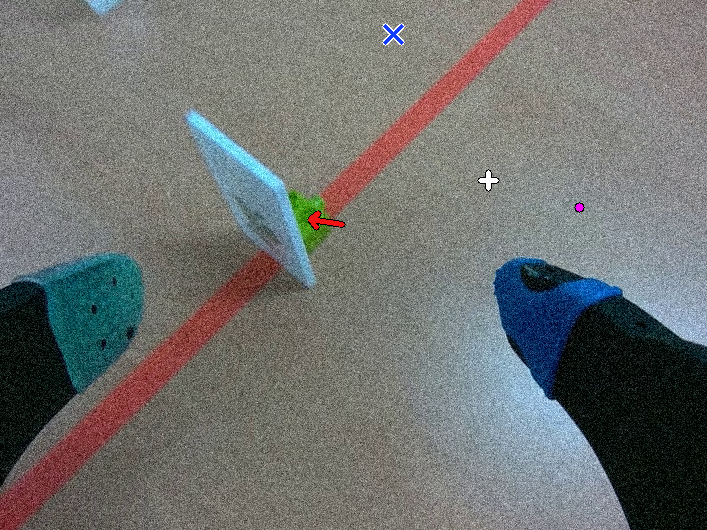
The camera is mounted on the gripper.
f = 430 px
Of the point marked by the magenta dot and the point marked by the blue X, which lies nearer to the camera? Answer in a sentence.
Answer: The point marked by the magenta dot is the nearer one.
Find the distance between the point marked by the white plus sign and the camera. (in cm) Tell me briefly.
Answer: 29 cm.
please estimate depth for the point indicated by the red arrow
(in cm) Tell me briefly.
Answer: About 26 cm.
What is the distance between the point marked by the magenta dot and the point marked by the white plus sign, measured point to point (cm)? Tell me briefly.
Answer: Somewhere around 6 cm.
